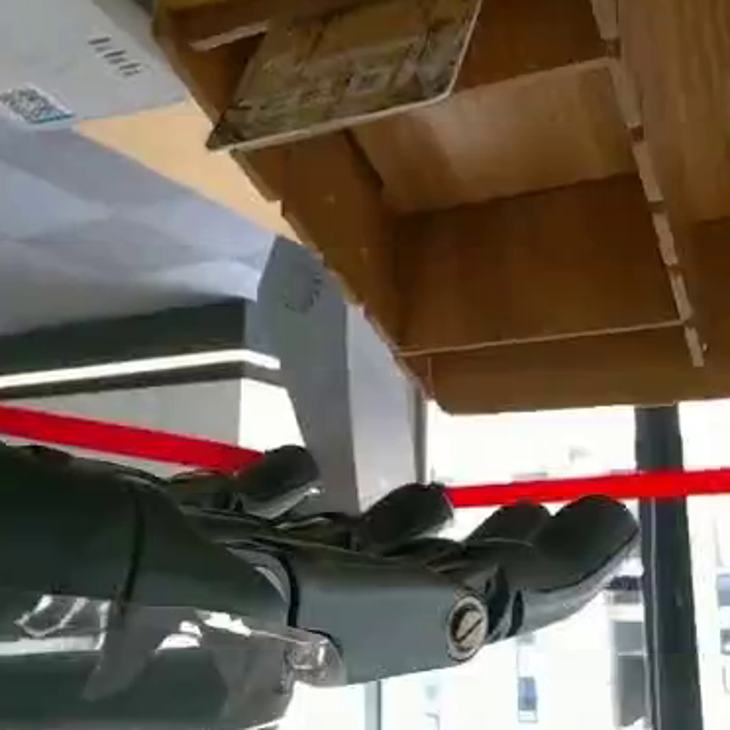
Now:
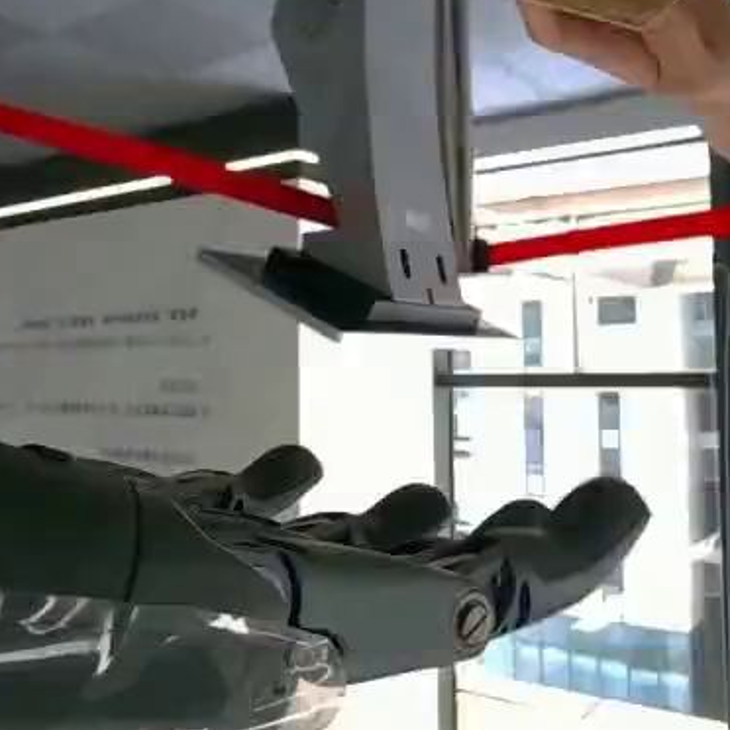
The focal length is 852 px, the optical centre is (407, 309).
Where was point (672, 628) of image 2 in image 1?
out of view
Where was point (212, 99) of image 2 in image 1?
[162, 298]
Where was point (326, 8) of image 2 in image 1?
[309, 283]
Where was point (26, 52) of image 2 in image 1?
out of view
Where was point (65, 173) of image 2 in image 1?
out of view
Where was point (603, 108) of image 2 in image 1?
hidden
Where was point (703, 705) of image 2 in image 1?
out of view
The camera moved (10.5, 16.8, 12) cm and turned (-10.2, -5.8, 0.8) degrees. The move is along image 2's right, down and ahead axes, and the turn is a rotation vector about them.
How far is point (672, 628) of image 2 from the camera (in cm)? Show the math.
Match in image 1: out of view, so can't triangulate
Depth by eye ≈ 349.8 cm
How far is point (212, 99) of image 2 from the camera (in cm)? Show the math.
Match in image 1: (162, 298)
Lens distortion: small
Corrected for the turn = (162, 298) rotated by (10.2, 5.8, -0.8) degrees = (249, 149)
Parallax in y = 149 - 99 = 50 px
Pixels from centre = 149 - 309 = -160 px
Depth = (focal length × move down - pixels from centre × move ahead) / parallax = (852 × 16.8 - (-160) × 12) / 50 = (14313.6 - (-1920)) / 50 = 16233.6 / 50 = 324.7 cm
